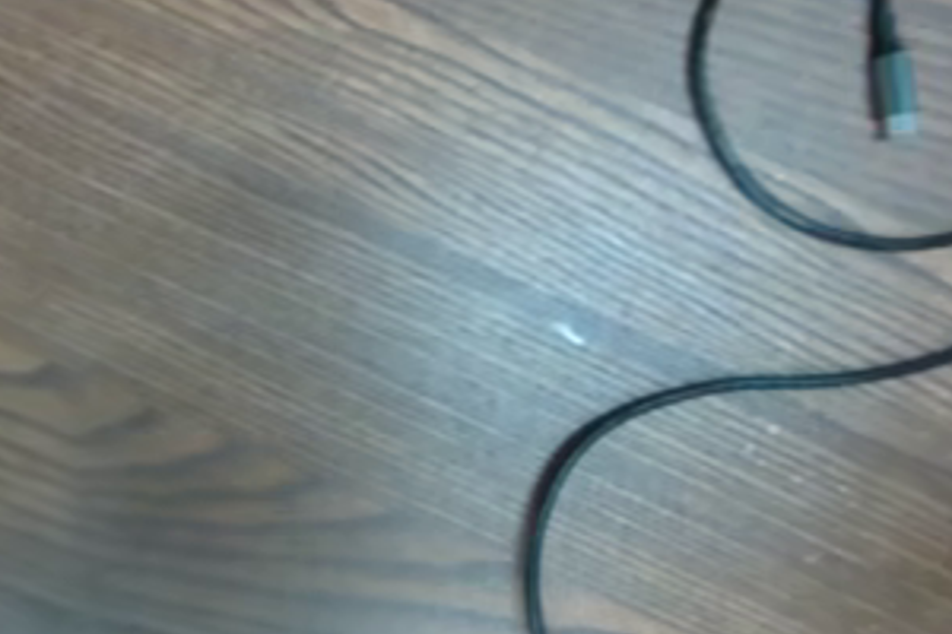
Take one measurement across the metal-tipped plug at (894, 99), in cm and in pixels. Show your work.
True span ≈ 2.9 cm
Opposite edges: (888, 50), (899, 135)
Span in the image = √((899 − 888)² + (135 − 50)²) = 86 px
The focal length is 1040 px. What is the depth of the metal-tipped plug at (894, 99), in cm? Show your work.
Distance from the camera = focal length × true span / span in the image = 1040 × 2.9 / 86 = 35.1 cm
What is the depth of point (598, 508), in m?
0.36
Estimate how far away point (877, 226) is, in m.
0.36
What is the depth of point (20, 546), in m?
0.37
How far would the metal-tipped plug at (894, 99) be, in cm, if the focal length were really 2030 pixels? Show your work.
Distance from the camera = focal length × true span / span in the image = 2030 × 2.9 / 86 = 68.5 cm
